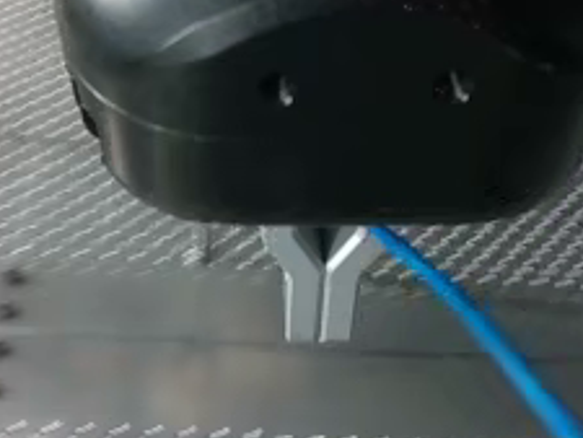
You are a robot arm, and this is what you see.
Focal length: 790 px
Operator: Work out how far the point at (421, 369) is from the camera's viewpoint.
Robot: about 52.4 cm
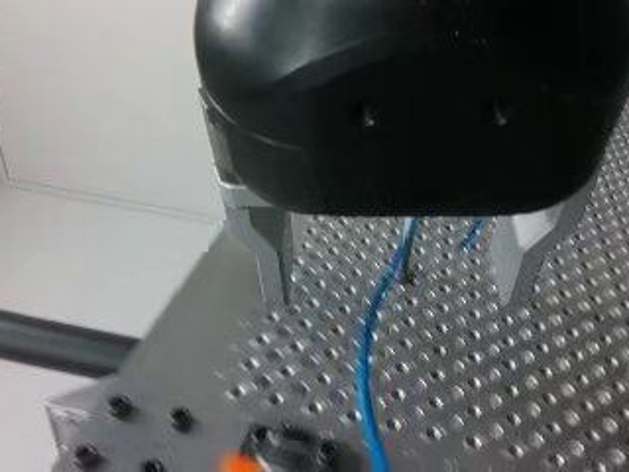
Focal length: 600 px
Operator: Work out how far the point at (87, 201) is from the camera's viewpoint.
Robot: about 175.3 cm
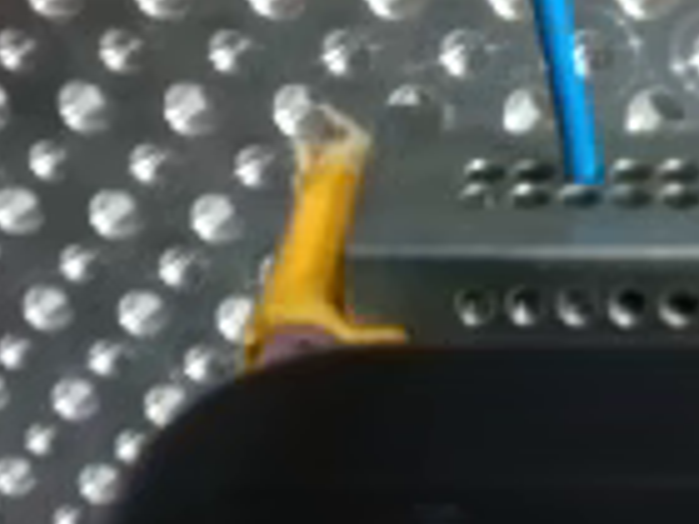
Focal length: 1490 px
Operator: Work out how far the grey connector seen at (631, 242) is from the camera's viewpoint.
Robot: about 10.9 cm
